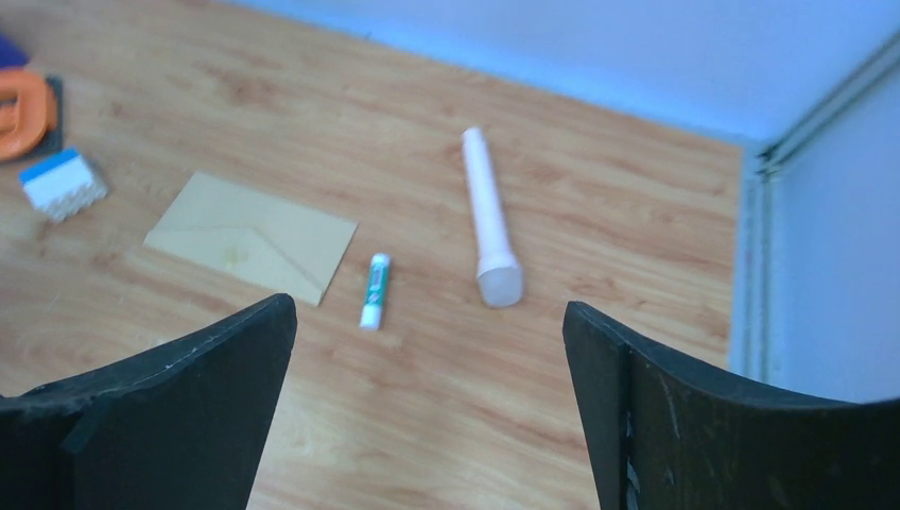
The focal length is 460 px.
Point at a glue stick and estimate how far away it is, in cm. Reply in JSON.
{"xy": [379, 268], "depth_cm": 49.9}
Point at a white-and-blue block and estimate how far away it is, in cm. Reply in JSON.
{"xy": [64, 186], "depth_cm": 51.1}
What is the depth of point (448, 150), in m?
0.594
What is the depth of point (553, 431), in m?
0.452
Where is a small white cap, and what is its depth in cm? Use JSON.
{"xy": [369, 321], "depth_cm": 47.3}
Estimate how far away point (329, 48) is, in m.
0.665
